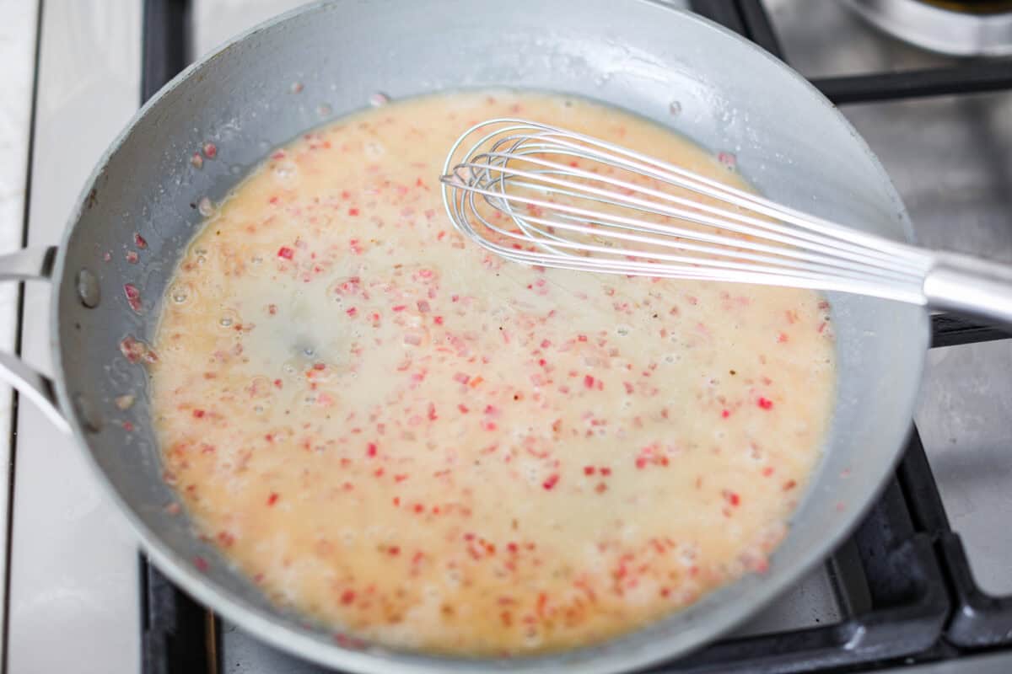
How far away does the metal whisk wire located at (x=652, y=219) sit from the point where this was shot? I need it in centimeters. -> 48.7 centimetres.
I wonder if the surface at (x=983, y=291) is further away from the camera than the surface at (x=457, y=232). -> Nope.
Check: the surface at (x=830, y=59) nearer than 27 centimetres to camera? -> Nope.
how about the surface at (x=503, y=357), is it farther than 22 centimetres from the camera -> Yep.
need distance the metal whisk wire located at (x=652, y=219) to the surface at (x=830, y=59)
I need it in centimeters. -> 11.8 centimetres.
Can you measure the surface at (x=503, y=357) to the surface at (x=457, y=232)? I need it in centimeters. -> 5.1 centimetres.
